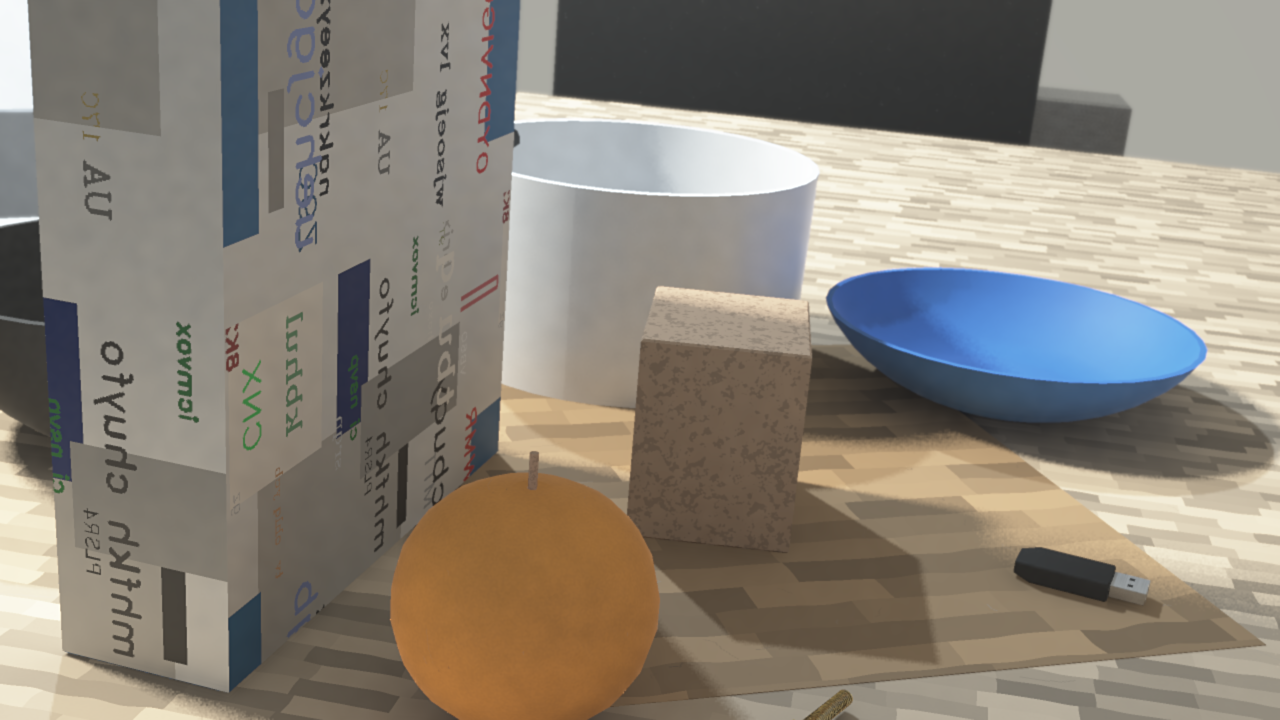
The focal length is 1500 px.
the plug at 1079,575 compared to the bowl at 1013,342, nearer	The plug
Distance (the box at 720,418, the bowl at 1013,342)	11.6 inches
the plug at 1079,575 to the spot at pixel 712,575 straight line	4.9 inches
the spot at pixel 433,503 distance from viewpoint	21.0 inches
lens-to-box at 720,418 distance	20.1 inches
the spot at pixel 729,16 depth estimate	70.0 inches
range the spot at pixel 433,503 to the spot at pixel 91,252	7.2 inches
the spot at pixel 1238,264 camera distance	39.0 inches
